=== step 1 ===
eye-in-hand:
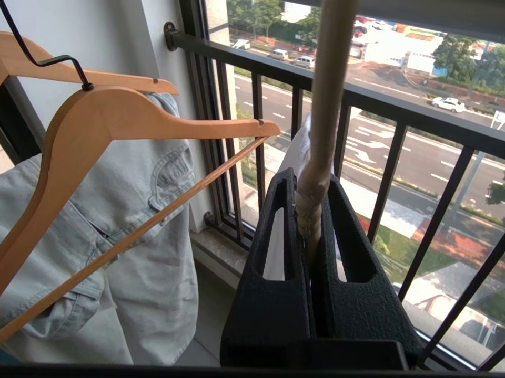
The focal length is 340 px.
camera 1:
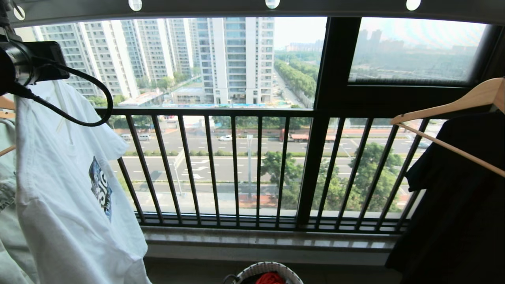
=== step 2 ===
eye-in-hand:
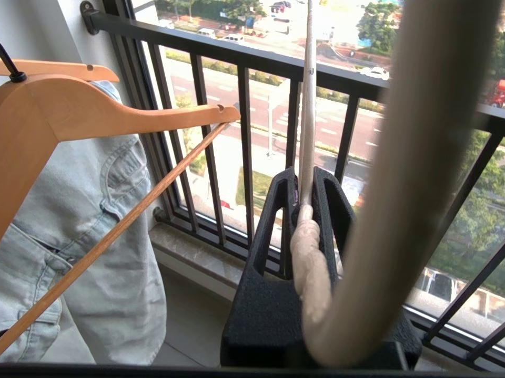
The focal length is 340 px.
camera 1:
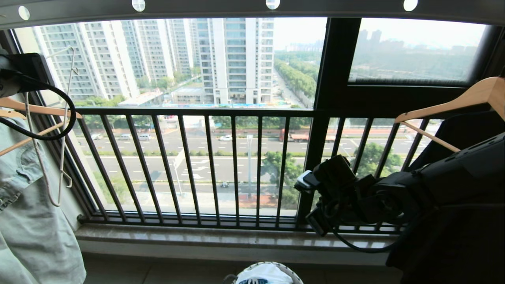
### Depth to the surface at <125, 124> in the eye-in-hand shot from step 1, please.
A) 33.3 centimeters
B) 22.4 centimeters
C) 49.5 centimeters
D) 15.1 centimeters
A) 33.3 centimeters

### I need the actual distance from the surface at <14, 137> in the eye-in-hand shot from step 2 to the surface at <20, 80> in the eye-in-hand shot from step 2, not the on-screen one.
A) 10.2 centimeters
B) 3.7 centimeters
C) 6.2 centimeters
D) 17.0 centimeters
B) 3.7 centimeters

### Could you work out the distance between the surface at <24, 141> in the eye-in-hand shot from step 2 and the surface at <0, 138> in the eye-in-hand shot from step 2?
1.7 centimeters.

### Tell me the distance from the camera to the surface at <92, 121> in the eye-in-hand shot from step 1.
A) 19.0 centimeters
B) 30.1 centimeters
B) 30.1 centimeters

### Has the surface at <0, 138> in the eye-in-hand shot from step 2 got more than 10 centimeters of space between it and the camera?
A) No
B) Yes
B) Yes

